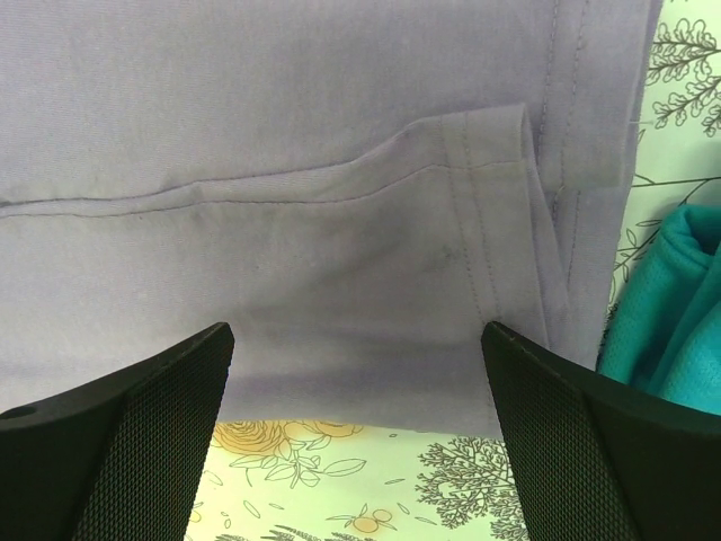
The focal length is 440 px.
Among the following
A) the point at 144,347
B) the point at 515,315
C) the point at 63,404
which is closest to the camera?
the point at 63,404

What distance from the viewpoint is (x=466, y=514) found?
0.627 feet

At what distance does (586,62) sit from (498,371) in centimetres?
9.0

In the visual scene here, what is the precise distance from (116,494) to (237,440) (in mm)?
118

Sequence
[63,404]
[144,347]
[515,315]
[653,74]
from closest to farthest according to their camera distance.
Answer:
[63,404]
[653,74]
[515,315]
[144,347]

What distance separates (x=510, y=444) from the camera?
124mm

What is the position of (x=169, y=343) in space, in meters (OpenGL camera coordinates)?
(-0.077, -0.027, -0.176)

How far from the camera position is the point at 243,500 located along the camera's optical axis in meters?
0.210

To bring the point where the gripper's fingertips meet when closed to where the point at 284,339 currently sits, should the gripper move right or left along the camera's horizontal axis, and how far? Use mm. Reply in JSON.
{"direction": "left", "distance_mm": 28}

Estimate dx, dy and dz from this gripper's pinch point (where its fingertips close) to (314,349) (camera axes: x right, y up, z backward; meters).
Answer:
(-0.016, -0.009, -0.019)

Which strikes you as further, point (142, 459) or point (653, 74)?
point (653, 74)

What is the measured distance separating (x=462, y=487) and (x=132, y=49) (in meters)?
0.200

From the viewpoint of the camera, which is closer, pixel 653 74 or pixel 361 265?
pixel 653 74

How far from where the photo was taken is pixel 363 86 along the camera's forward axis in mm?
129

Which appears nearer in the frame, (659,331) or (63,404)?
(63,404)

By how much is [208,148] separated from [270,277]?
0.157 feet

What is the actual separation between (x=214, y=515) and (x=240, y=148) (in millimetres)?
181

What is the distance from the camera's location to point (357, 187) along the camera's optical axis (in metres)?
0.140

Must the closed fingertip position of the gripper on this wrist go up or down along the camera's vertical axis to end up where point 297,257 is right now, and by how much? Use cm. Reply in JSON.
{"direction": "up", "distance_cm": 2.5}

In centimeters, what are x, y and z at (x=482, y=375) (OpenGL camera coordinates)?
(4.4, -3.6, -15.9)

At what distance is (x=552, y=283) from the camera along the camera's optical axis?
14.1cm

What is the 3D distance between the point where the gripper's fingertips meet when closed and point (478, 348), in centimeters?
4.3

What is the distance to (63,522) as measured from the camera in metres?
0.069

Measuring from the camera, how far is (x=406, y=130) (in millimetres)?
131

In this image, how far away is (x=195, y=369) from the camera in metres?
0.116

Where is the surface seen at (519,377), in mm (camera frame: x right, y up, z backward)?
(42, -27, -116)
